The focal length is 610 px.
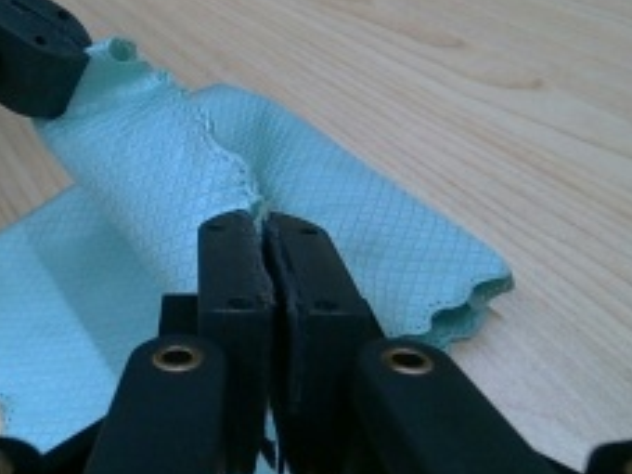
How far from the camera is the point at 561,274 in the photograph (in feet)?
0.587

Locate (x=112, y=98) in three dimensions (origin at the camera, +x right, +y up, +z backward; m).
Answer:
(-0.052, 0.035, -0.148)

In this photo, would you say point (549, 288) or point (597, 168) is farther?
point (597, 168)

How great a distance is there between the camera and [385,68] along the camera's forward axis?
233 mm

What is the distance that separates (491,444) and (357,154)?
0.155m

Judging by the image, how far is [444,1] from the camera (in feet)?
0.839

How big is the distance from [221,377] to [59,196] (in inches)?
6.14

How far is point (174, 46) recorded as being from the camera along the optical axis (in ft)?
0.814

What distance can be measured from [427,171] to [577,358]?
71mm

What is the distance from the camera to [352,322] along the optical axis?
0.077 metres

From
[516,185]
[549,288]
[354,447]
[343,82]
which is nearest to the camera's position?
[354,447]

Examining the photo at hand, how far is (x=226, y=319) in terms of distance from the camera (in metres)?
0.075

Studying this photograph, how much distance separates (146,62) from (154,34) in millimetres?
116

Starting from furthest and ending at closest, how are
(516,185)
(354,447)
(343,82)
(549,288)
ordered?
1. (343,82)
2. (516,185)
3. (549,288)
4. (354,447)

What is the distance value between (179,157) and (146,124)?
20 mm

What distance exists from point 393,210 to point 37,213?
0.385 feet

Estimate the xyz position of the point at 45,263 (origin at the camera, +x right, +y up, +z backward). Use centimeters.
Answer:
(-8.7, -0.9, -18.3)

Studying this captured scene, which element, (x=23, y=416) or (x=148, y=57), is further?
(x=148, y=57)

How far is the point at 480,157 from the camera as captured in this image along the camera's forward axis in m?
0.206

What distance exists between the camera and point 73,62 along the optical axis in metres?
0.138

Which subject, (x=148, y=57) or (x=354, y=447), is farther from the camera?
(x=148, y=57)

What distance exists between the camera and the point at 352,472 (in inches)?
2.97

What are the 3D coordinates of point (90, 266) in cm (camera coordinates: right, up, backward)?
(-7.1, -0.9, -18.2)
